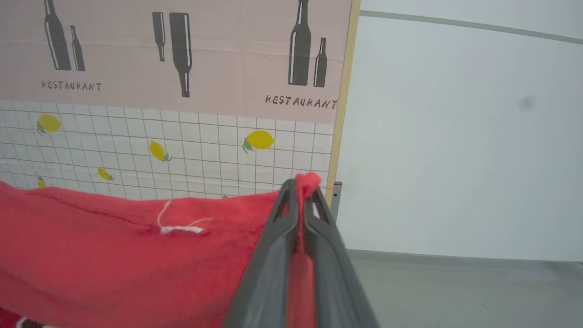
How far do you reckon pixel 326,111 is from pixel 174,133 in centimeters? 40
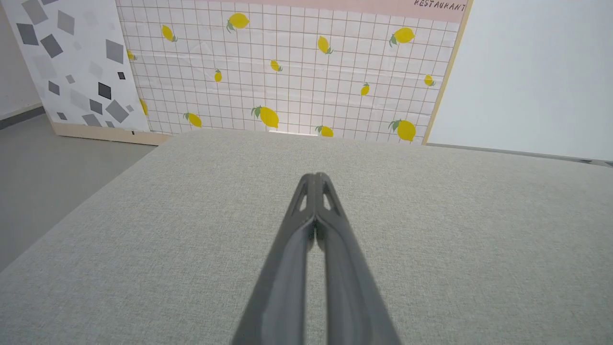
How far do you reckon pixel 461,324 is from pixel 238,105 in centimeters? 99
